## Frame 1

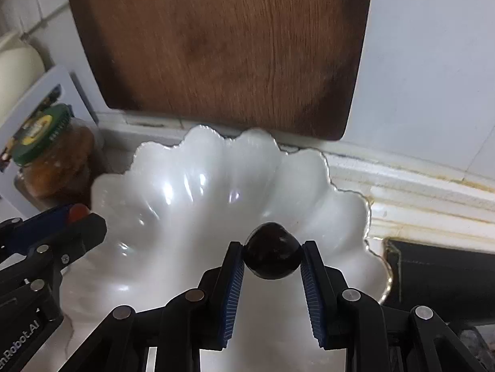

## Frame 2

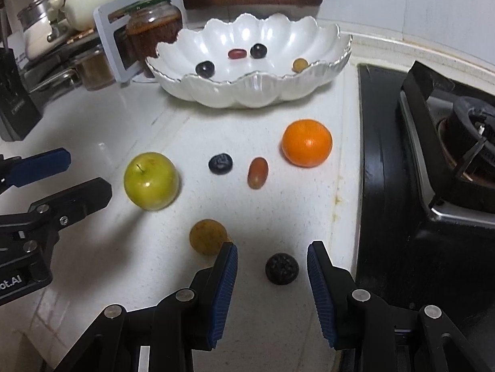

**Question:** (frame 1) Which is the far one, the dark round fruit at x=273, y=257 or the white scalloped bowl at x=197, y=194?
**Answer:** The white scalloped bowl is farther.

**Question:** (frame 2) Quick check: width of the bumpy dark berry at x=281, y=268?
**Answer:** It's about 0.023 m across.

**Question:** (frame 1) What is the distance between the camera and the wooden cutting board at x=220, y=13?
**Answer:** It's roughly 0.136 m from the lens.

